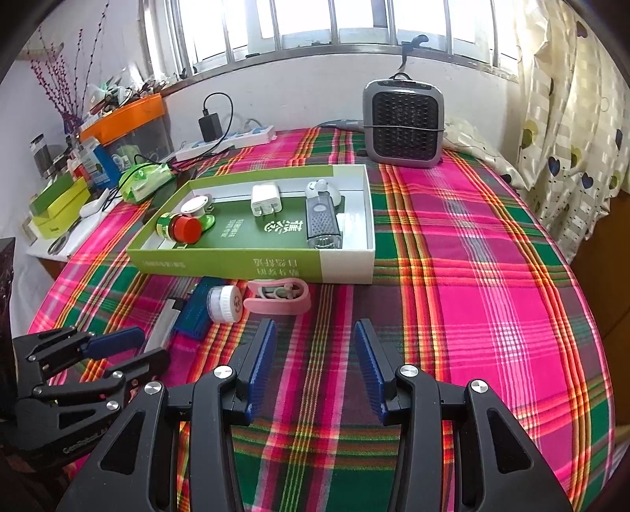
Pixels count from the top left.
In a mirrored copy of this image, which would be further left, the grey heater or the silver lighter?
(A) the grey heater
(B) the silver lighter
A
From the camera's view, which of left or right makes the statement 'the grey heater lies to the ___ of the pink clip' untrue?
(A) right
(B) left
B
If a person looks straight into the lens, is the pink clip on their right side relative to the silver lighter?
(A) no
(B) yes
A
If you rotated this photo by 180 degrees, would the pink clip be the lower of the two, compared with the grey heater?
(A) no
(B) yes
A
